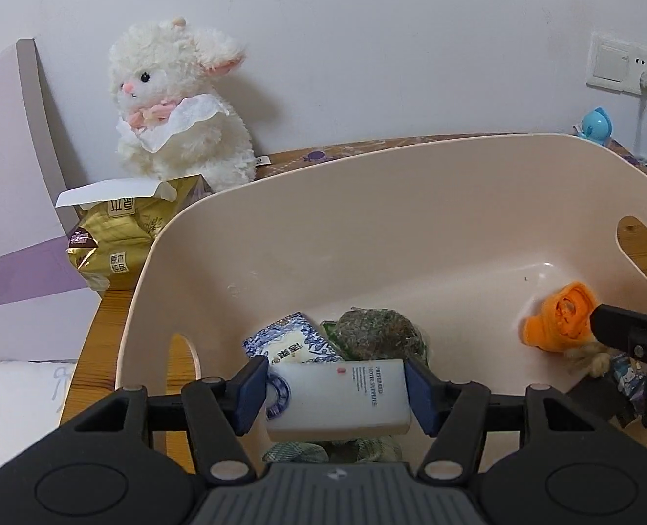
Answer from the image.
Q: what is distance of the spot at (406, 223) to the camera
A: 23.3 centimetres
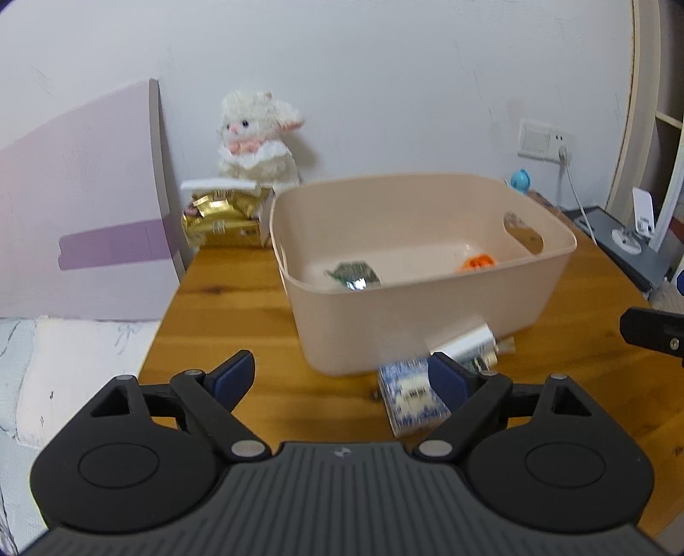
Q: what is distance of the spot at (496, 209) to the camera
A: 39.6 centimetres
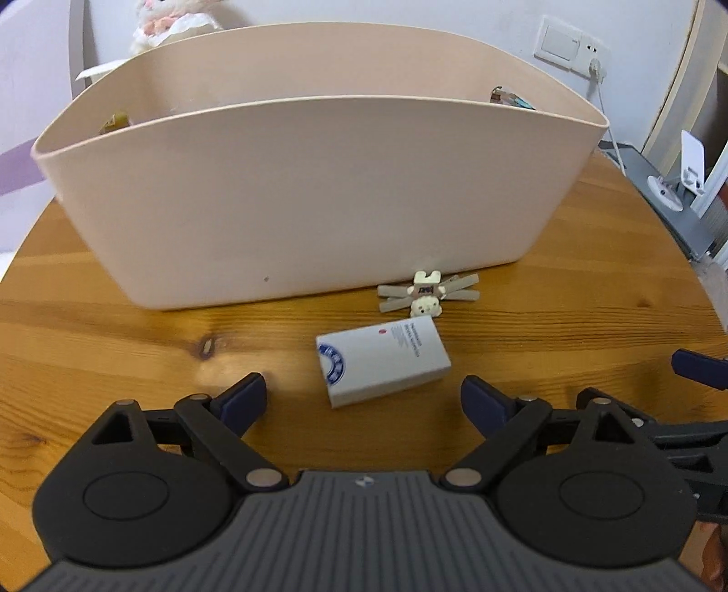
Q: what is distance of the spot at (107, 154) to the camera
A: 8.2 centimetres
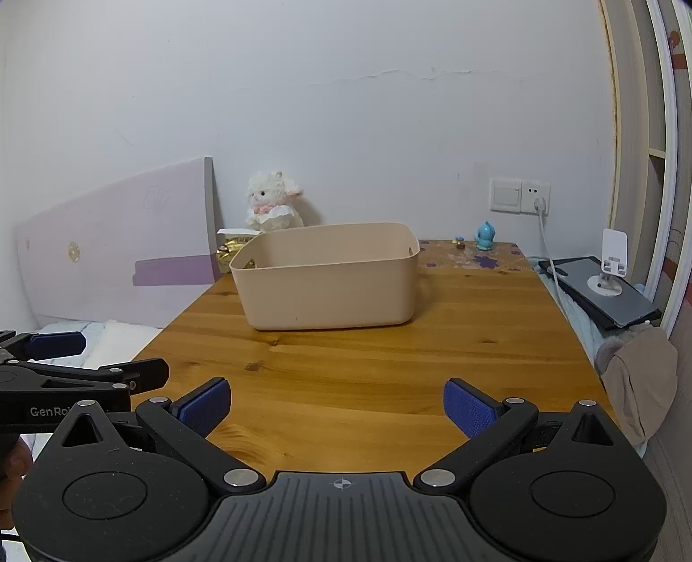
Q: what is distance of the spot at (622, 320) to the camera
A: 52.3 centimetres
